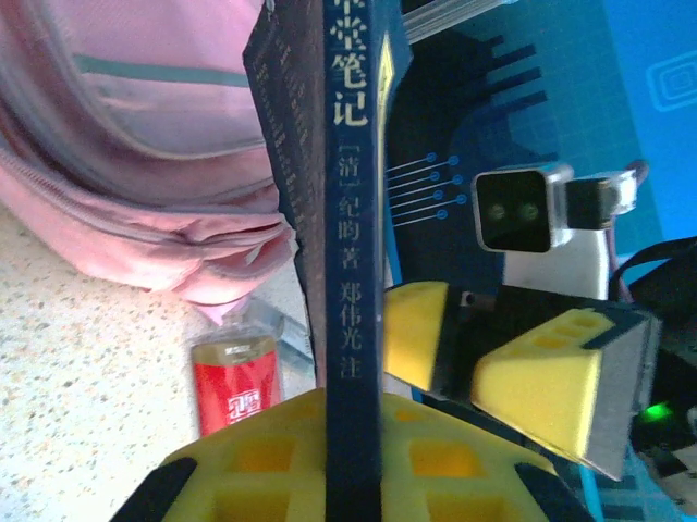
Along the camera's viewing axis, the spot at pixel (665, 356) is 22.3 cm out.
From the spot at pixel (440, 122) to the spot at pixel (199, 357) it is 62.9 cm.
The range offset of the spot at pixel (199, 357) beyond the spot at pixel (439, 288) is 11.1 cm.
